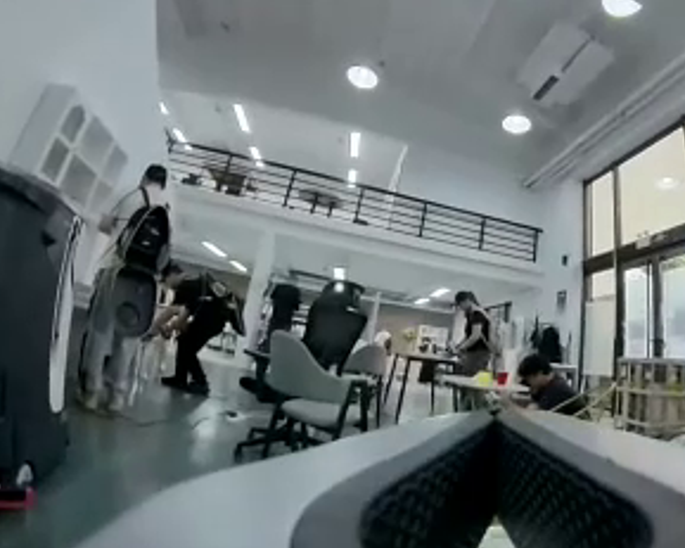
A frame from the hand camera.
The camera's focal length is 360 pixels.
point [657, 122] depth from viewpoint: 3.59 m
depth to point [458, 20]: 4.62 m
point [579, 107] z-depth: 5.10 m
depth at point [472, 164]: 7.07 m
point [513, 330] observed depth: 6.78 m
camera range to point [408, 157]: 7.14 m
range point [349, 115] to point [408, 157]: 1.48 m
